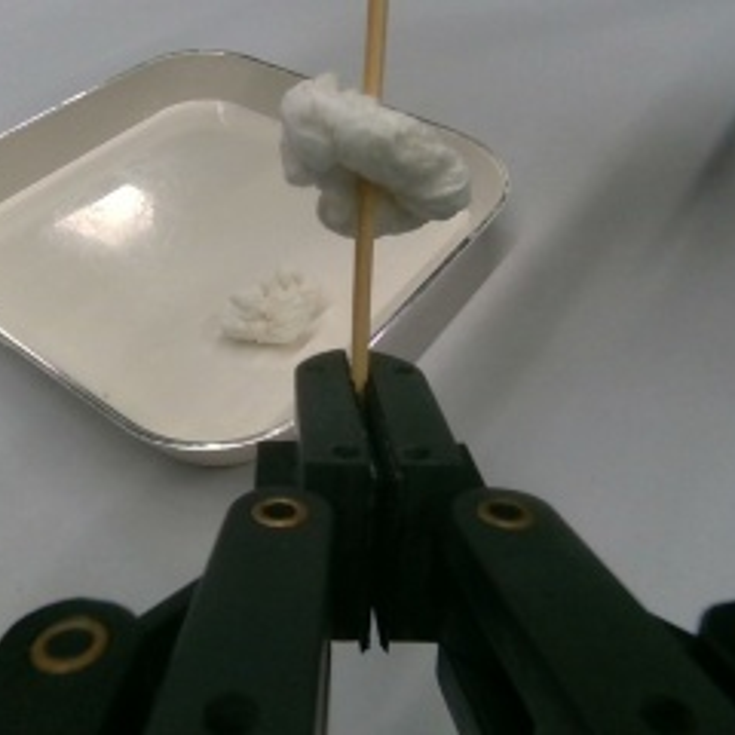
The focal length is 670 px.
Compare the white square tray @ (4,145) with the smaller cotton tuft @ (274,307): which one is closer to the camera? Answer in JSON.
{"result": "smaller cotton tuft"}
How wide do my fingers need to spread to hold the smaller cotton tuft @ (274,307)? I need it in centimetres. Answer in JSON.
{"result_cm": 2.1}
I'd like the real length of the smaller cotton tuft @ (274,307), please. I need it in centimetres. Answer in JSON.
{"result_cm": 3.2}
